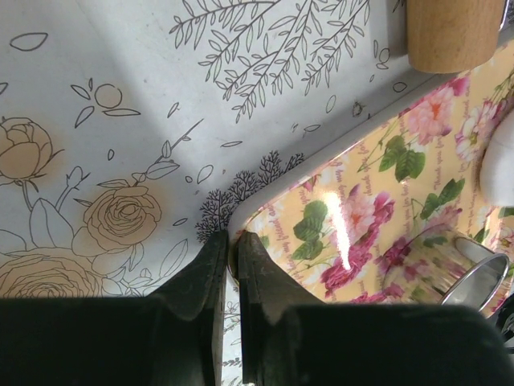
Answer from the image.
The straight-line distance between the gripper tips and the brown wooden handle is 11.2 cm.
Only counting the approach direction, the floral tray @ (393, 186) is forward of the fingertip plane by 4.0 cm.
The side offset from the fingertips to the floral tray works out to 8.3 cm right.
